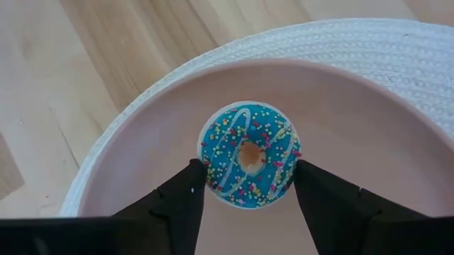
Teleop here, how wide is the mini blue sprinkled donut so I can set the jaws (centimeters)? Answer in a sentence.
I'd put it at 4.1 cm.
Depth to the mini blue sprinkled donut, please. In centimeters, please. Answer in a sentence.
It's about 10.0 cm away.
